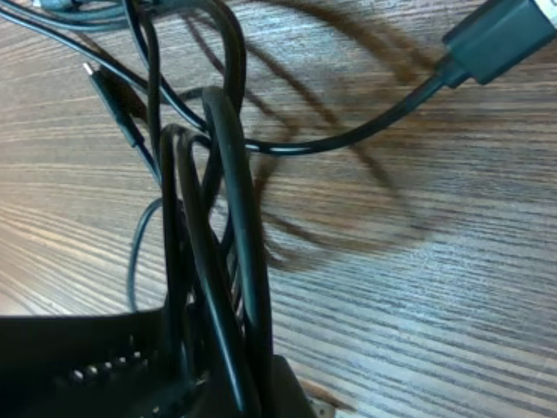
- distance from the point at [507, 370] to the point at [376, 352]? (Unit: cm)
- ~4.5 centimetres
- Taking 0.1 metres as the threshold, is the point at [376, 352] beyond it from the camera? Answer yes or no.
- yes
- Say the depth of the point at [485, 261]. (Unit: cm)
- ~13.7 centimetres
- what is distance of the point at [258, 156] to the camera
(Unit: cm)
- ~17.1 centimetres
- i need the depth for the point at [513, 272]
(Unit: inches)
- ~5.2 inches
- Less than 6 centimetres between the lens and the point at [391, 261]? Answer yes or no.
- no
